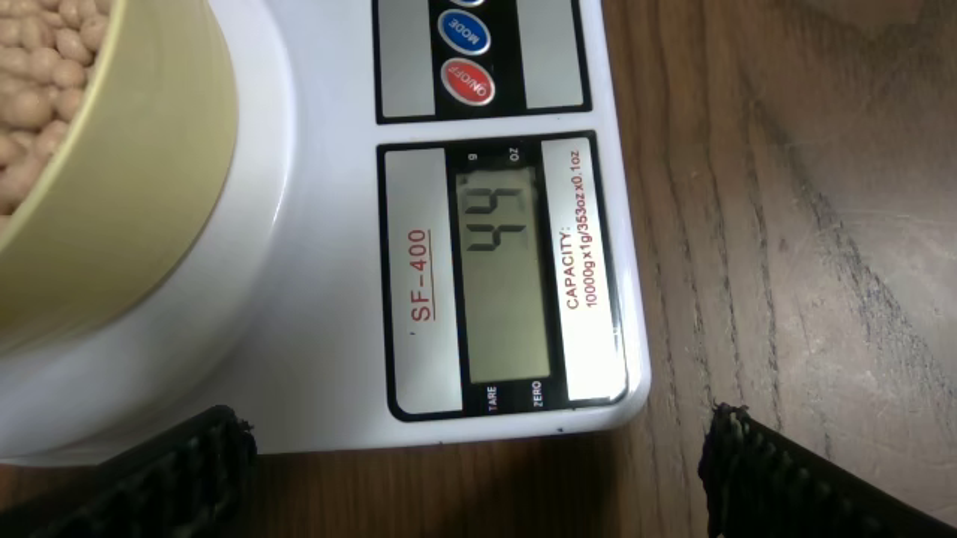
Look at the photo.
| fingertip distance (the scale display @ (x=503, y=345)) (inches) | 1.0 |
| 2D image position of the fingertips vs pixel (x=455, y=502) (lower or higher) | higher |
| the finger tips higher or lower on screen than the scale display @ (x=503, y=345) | lower |
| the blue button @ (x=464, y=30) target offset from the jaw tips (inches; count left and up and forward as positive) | (0.2, 2.9, 2.9) |
